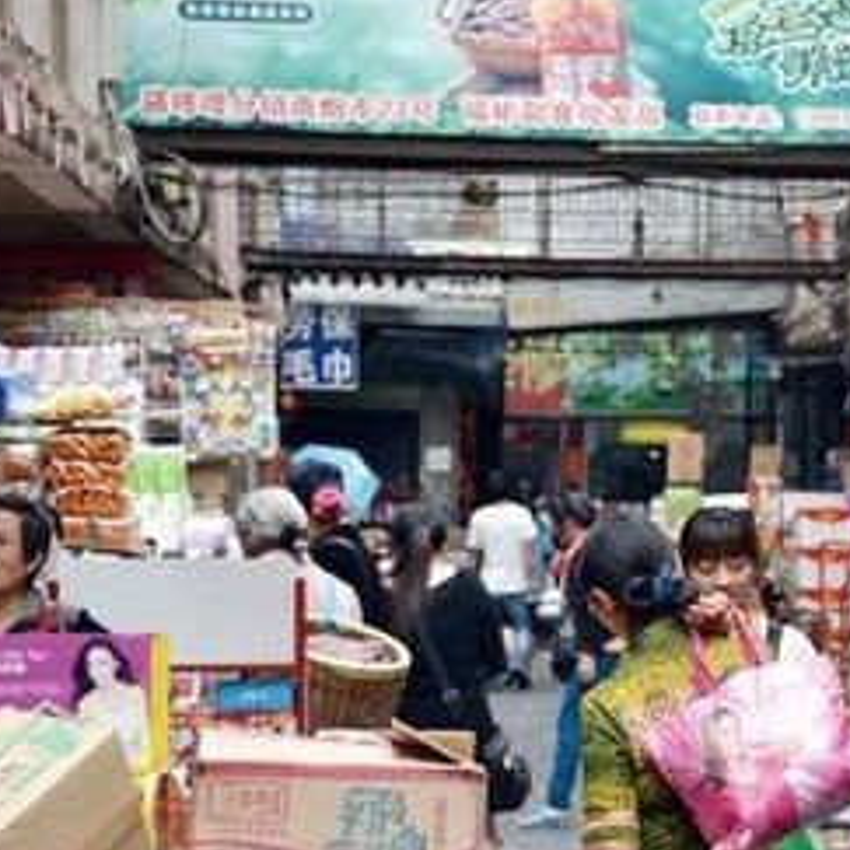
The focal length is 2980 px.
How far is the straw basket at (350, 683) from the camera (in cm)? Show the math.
Edges: (356, 625), (356, 729)
Physical size: about 29.6 cm
Apparent size = 729 - 625 = 104 px
Distance = focal length * physical size / apparent size = 2980 * 29.6 / 104 = 848.2 cm
